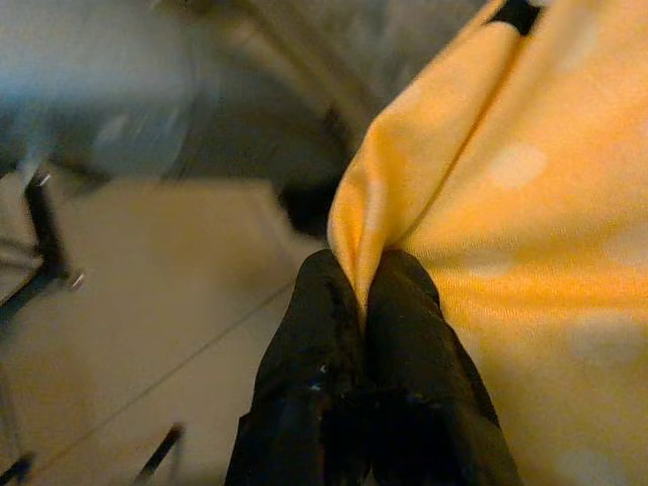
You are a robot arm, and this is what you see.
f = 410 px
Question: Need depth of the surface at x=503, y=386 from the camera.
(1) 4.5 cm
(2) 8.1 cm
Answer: (2)

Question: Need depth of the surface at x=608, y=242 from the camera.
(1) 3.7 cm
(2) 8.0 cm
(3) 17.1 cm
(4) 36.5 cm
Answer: (2)

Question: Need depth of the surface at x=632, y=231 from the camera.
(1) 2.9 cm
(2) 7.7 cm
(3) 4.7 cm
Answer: (2)

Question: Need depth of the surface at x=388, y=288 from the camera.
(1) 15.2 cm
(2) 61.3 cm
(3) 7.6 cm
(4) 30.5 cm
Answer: (3)

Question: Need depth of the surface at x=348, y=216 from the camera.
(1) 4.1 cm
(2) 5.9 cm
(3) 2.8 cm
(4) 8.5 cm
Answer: (4)

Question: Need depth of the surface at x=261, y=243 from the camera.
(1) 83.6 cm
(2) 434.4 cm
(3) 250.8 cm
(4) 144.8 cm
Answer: (1)

